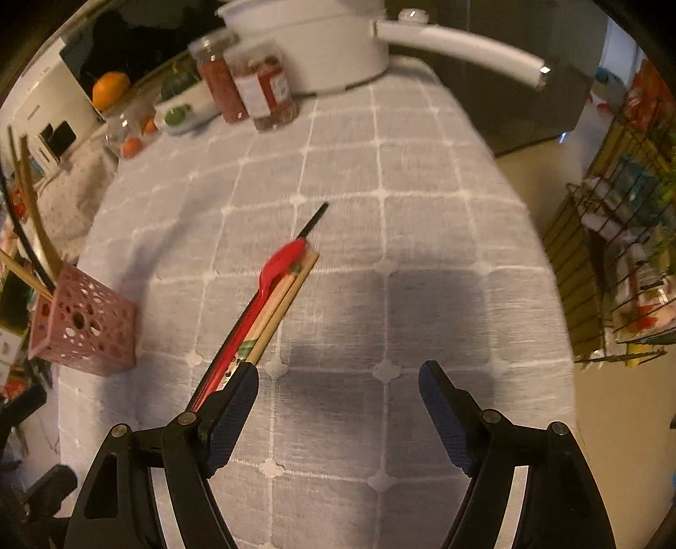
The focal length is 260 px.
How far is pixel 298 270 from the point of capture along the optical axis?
7.13 inches

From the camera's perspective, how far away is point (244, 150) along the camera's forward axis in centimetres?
25.4

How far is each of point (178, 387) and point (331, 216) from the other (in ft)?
0.604

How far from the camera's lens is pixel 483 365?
5.58 inches

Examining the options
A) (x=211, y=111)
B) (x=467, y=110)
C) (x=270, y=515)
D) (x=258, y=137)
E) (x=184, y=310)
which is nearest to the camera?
(x=270, y=515)

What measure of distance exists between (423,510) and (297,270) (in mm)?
183

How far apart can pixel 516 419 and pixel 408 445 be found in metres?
0.072

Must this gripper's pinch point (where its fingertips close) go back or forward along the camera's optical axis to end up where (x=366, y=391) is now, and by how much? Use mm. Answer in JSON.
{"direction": "forward", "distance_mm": 21}

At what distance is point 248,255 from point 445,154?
20.2cm

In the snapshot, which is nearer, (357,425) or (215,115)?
(357,425)

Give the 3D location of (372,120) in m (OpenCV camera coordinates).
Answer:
(0.036, -0.194, 0.237)

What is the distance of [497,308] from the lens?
0.153 m

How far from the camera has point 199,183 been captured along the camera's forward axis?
0.247 m

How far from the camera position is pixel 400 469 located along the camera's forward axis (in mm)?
128

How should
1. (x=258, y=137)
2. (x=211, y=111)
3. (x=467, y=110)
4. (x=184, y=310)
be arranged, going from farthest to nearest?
(x=467, y=110) > (x=211, y=111) > (x=258, y=137) > (x=184, y=310)

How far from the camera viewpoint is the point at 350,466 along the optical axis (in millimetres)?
134

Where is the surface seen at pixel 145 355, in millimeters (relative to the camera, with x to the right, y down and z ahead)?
(-176, 53, 182)

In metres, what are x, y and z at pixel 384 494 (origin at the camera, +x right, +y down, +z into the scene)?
(0.027, 0.119, 0.122)

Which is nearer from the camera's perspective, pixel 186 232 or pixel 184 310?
pixel 184 310

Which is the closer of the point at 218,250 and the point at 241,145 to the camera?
the point at 218,250

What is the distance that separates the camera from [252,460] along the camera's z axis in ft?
0.469

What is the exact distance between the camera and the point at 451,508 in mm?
110

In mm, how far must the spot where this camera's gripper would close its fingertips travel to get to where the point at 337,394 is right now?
33

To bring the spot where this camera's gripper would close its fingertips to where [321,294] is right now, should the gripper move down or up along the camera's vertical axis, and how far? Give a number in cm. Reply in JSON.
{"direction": "up", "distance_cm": 3.8}

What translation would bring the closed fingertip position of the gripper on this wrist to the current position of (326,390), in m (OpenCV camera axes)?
(-0.010, 0.022, 0.025)

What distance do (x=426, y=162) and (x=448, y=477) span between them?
24.7cm

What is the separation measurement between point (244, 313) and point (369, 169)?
0.529ft
